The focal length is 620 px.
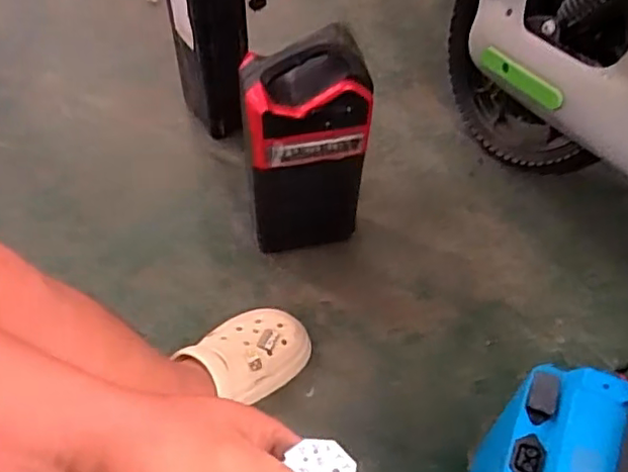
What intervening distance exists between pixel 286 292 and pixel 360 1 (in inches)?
35.85

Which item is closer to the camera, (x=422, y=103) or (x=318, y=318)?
(x=318, y=318)

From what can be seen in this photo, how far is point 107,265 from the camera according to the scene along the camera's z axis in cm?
98.3

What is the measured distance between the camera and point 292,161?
2.568ft

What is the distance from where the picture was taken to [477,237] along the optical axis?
0.993 meters

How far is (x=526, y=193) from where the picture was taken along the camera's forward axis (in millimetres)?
1043

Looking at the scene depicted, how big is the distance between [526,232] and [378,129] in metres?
0.332

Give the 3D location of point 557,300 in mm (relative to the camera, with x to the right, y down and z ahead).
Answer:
(360, 98, 934)

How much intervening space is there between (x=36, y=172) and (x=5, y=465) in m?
0.943

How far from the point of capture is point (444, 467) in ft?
2.539

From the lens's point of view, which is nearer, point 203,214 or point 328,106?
point 328,106

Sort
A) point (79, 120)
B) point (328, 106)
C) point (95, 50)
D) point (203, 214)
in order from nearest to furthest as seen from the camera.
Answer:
point (328, 106)
point (203, 214)
point (79, 120)
point (95, 50)

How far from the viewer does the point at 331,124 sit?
0.762m

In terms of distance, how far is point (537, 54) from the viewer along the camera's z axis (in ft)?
2.913

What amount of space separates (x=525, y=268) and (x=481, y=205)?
13.5 centimetres

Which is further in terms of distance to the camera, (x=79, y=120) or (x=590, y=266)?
(x=79, y=120)

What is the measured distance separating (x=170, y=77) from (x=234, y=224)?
1.378 feet

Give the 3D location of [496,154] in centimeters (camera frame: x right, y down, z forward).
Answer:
(30.8, -13.7, 108.6)

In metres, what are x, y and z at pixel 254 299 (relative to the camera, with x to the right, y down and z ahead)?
(-0.090, 0.097, 0.923)

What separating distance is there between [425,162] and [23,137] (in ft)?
2.398

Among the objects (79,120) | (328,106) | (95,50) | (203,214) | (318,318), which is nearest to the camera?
(328,106)

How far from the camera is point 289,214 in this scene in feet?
2.963

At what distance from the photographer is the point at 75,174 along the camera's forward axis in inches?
42.46
